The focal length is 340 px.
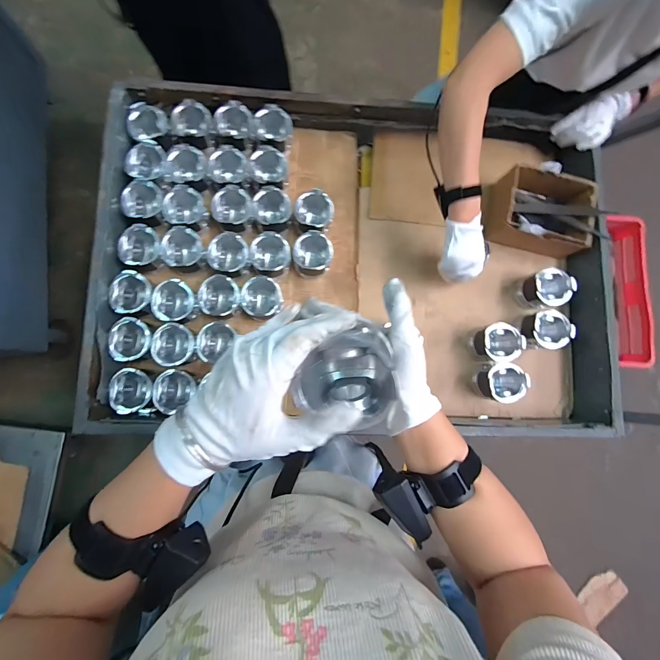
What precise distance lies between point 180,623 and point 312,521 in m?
0.148

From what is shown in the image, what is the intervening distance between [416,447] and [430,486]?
3.9 cm

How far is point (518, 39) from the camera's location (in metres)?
0.540

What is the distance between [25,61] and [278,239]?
1193 millimetres

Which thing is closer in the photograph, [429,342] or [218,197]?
[218,197]

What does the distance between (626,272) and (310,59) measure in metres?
1.791

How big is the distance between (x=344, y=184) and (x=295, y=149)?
0.490 feet

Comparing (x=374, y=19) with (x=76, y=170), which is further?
(x=374, y=19)

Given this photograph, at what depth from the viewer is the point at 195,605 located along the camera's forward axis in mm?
232

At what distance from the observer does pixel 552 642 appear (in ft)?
0.739

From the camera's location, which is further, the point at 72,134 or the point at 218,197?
the point at 72,134

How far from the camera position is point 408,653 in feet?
0.669

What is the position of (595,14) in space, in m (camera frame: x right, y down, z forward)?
(0.453, -0.539, 0.582)

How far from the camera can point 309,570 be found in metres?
0.263

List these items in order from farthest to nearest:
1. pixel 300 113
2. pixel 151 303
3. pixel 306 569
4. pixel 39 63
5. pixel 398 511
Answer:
pixel 39 63 → pixel 300 113 → pixel 151 303 → pixel 398 511 → pixel 306 569

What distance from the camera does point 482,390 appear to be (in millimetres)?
769

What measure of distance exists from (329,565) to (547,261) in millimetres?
859

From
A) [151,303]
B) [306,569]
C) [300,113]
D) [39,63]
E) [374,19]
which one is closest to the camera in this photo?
[306,569]

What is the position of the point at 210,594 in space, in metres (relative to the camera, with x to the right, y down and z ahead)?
(-0.084, 0.186, 0.240)

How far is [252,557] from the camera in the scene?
28.4 centimetres

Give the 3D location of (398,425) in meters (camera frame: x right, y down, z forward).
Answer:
(0.068, 0.094, 0.336)

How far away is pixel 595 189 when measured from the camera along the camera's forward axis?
0.789 m

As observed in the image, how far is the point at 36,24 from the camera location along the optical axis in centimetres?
155.5
